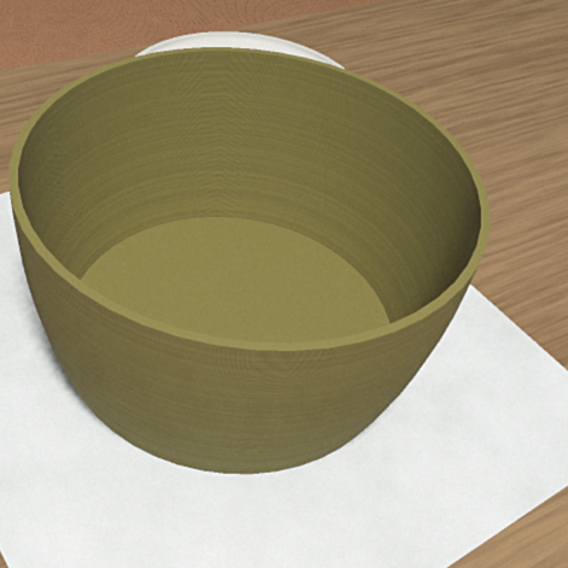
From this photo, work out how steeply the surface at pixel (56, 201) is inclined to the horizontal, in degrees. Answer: 82 deg
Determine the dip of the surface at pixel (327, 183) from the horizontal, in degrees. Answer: 79 deg
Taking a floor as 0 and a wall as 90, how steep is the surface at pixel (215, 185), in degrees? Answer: 76 deg
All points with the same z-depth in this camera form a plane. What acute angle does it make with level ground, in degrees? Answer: 46 deg
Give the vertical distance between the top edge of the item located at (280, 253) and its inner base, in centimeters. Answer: 12.3 cm
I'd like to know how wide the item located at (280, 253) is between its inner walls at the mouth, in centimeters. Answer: 24.5 cm
